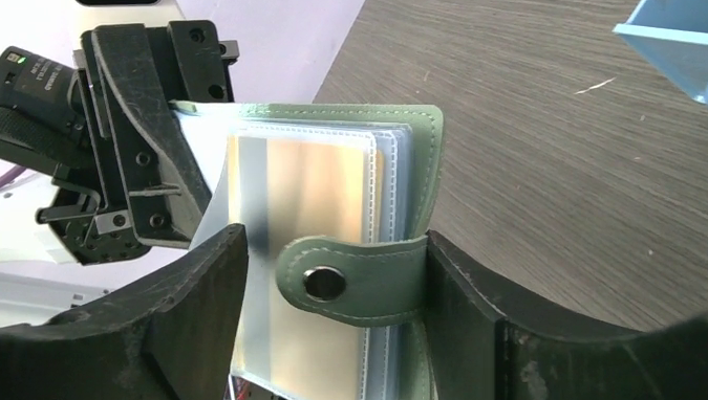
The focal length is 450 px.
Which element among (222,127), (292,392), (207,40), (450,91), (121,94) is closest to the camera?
(292,392)

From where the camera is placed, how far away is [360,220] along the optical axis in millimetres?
123

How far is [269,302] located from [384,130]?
0.07 metres

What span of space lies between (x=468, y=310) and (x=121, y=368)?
0.06 meters

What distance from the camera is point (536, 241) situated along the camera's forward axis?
0.29 metres

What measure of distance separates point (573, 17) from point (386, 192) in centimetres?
27.9

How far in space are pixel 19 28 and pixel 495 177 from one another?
63.0cm

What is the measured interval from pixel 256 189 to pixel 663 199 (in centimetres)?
21.4

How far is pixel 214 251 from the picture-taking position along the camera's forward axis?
114 mm

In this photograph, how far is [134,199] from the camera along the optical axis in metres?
0.20

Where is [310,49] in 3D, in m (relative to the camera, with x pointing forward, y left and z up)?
(0.710, 0.069, 0.239)

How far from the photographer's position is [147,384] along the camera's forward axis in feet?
0.23

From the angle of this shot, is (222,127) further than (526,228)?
No

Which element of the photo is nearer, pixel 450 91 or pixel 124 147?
pixel 124 147

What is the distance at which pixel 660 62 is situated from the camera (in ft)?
0.69

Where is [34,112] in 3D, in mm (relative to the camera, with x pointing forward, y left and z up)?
(249, 183, 50)

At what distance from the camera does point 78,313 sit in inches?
3.04

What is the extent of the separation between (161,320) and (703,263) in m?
0.24

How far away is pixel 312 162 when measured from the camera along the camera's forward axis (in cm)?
12.6

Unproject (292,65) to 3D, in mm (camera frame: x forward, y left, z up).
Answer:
(713, 99, 215)

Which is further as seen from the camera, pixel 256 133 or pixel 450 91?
pixel 450 91

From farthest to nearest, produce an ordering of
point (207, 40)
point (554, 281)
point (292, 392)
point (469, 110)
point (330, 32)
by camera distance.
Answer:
1. point (330, 32)
2. point (469, 110)
3. point (554, 281)
4. point (207, 40)
5. point (292, 392)

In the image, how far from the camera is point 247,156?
139 mm
